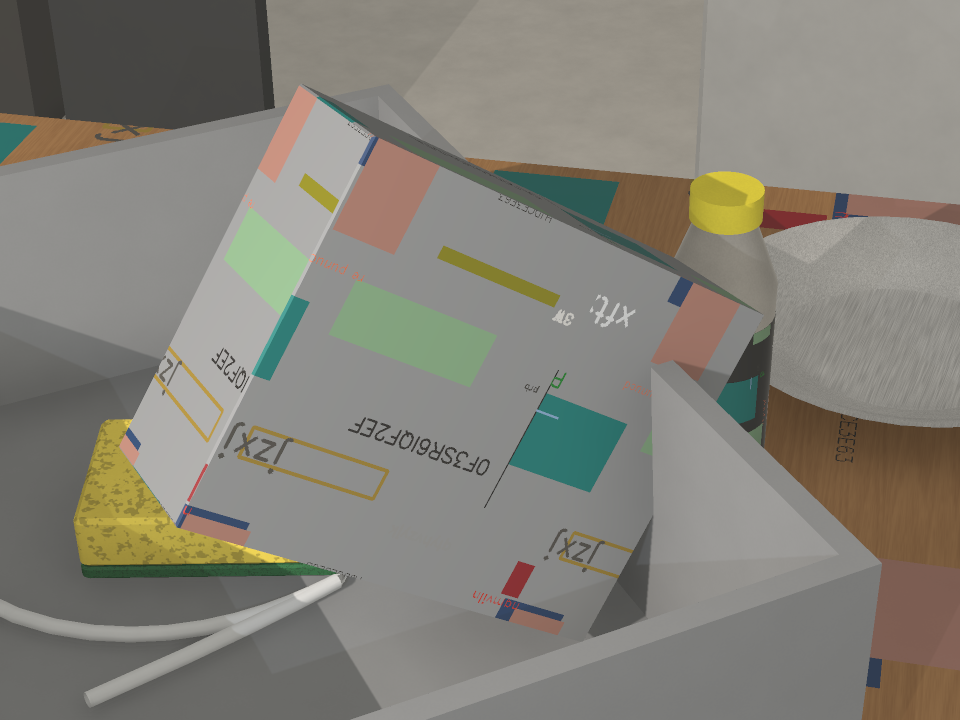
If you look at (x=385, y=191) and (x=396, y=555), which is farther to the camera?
(x=396, y=555)

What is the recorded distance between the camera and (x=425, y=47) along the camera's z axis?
2.83 m

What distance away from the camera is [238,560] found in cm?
76.6

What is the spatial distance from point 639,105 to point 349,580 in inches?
76.95

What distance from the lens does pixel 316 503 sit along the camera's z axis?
64.0cm

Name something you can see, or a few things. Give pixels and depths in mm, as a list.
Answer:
- box (425, 376): 641 mm

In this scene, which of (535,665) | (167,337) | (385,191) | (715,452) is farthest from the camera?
(167,337)

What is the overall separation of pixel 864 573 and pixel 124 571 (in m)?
0.32

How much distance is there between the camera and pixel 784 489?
2.045 ft

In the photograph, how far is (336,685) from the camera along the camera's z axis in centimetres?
71.7

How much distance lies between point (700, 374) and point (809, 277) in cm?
27.1

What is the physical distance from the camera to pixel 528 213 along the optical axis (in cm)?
63.4

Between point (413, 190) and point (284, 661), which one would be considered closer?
point (413, 190)

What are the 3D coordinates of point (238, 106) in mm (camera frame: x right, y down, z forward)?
(-284, -298, 2199)

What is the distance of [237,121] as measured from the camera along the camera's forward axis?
86.3cm

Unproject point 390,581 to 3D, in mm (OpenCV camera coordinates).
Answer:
(-32, 79, 669)

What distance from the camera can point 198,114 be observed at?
7.275 ft

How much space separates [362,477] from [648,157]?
1915mm
